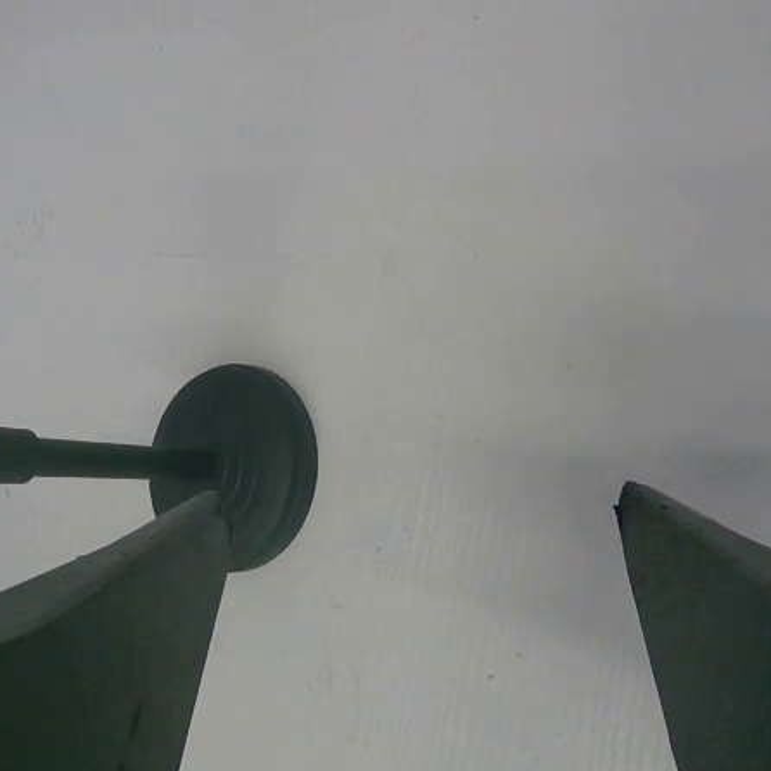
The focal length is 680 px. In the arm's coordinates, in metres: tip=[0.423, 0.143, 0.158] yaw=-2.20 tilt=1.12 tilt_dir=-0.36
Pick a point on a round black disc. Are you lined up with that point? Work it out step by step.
Round black disc: at (242, 414)
Spot straight below the gripper: (600, 519)
Gap right in the picture ≈ -0.180 m
Gap up in the picture ≈ 0.057 m
Picture right, in the arm's axes = (cos(yaw), sin(yaw)) = (cos(-2.20), sin(-2.20)) = (-0.589, -0.808)
Picture up, in the arm's axes = (-sin(yaw), cos(yaw)) = (0.808, -0.589)
Move = gap right * picture right + gap up * picture up = -0.180 * (-0.589, -0.808) + 0.057 * (0.808, -0.589) = (0.152, 0.112) m
Target = tip + move = (0.423, 0.143) + (0.152, 0.112) = (0.575, 0.255) m
Length of the move = sqrt(0.152^2 + 0.112^2) = 0.189 m
Lined up (within 0.02 m)? 0.189 >= 0.02, so no
